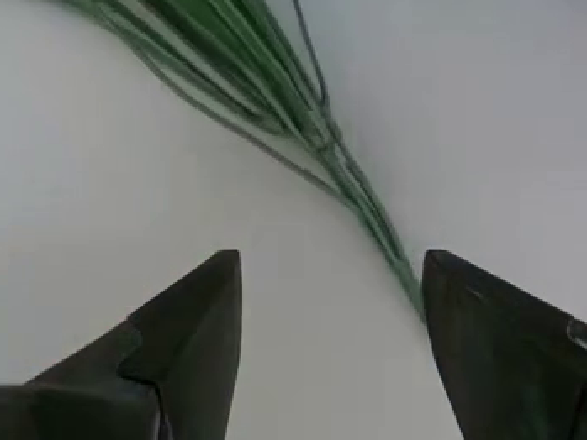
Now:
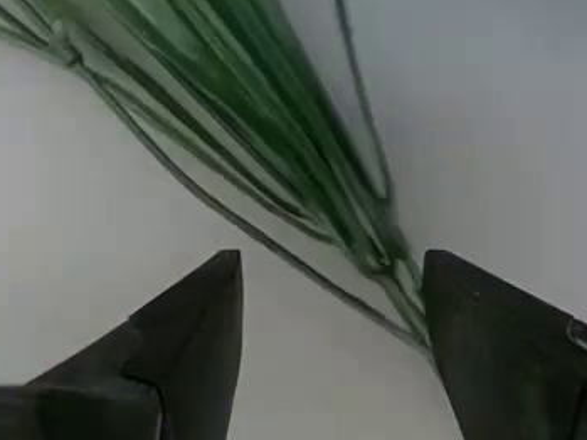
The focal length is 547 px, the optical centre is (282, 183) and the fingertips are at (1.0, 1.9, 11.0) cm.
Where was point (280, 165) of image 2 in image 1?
[250, 78]
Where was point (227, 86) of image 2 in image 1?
[208, 15]
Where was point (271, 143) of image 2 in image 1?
[242, 57]
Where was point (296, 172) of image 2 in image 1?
[262, 83]
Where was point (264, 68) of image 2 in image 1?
out of view
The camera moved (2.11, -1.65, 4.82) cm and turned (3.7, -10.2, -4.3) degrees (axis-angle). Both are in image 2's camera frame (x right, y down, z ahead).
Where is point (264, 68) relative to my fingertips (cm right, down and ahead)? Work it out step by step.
Match in image 1: out of view, so can't triangulate
Estimated depth ~ 12.0 cm
Right of the camera = (x - centre x) * depth / focal length = (264 - 282) * 12.0 / 547 = -0.4 cm
Down from the camera = (y - centre y) * depth / focal length = (68 - 183) * 12.0 / 547 = -2.5 cm
From the fingertips = (right, down, depth) - fingertips = (-0.4, -2.5, 12.0) - (1.0, 1.9, 11.0) = (-1.4, -4.4, 1.0) cm
If I closed now, would that point be between the fingertips? no
